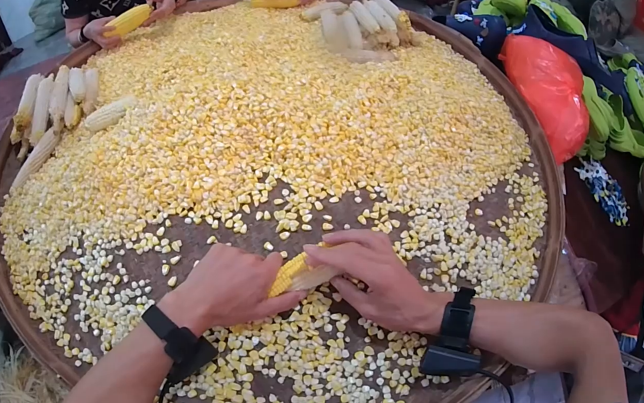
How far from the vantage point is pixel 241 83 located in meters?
0.54

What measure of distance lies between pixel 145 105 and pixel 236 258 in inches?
14.37

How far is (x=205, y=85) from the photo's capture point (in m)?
0.52

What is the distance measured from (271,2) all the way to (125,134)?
0.63 metres

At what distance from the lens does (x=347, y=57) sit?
26.85 inches

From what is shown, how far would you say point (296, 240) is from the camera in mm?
442

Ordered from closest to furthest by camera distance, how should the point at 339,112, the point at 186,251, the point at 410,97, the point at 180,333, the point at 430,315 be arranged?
the point at 180,333, the point at 430,315, the point at 186,251, the point at 339,112, the point at 410,97

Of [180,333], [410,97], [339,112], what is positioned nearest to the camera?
[180,333]

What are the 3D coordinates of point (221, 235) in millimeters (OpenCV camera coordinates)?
(-142, 49, 433)

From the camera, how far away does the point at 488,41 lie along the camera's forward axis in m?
0.69

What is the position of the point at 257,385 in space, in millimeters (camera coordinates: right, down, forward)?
(-72, 227, 338)

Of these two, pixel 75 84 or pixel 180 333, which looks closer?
pixel 180 333

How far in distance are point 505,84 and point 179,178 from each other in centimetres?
71.7

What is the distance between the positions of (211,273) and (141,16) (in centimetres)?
74.6

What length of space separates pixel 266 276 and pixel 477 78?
68.8 cm

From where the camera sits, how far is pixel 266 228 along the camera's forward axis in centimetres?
44.8

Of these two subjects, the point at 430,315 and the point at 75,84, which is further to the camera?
the point at 75,84

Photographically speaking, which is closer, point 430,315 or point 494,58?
point 430,315

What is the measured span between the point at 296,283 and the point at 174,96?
404 mm

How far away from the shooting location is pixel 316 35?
0.74m

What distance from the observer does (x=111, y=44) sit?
2.157ft

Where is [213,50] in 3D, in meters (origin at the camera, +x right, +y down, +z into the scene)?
(-0.237, -0.345, 0.632)

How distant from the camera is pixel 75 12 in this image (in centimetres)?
68.9
